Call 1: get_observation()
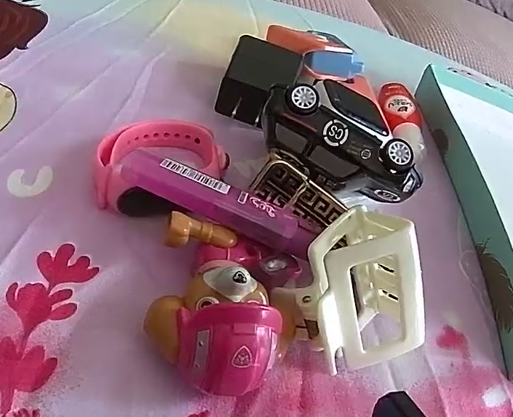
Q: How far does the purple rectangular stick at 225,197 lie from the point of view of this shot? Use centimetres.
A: around 15.9 centimetres
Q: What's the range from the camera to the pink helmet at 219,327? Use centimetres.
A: around 12.2 centimetres
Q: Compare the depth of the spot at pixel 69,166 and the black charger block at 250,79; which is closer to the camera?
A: the spot at pixel 69,166
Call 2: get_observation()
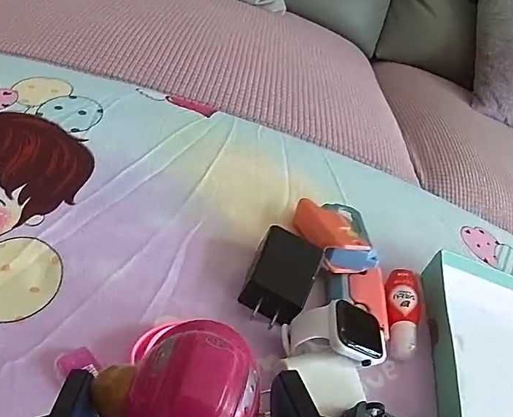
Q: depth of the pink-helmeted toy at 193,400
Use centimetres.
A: around 9.3 centimetres
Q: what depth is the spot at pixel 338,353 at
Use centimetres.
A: around 23.2 centimetres
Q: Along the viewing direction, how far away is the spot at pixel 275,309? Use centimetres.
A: around 27.0 centimetres
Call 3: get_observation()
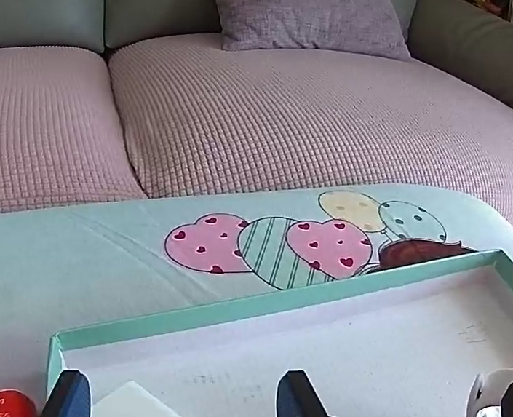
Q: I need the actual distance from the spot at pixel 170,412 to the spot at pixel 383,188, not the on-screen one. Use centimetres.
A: around 29.7 centimetres
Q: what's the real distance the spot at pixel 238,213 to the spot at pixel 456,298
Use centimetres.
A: around 16.7 centimetres
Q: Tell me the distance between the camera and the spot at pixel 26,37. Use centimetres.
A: around 70.6 centimetres
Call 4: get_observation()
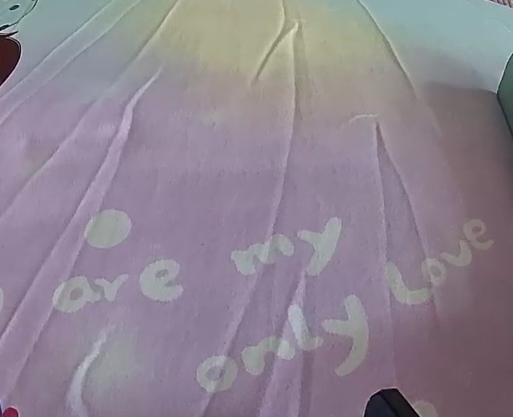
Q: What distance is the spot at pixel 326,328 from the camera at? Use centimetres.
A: around 14.8 centimetres
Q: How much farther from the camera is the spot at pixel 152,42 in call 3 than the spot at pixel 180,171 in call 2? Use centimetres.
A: 42.6 centimetres
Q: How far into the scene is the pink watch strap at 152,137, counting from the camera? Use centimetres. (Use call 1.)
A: around 21.3 centimetres
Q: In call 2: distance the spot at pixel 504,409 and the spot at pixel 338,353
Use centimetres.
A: around 17.3 centimetres
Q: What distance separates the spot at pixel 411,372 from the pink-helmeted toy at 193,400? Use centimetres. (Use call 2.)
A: around 23.7 centimetres
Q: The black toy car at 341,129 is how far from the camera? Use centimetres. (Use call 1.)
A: around 17.5 centimetres
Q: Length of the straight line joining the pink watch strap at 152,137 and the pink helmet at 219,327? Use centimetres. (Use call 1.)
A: around 12.0 centimetres
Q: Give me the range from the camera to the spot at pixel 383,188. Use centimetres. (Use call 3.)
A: around 39.9 centimetres
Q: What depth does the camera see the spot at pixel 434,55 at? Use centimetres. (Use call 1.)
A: around 43.8 centimetres
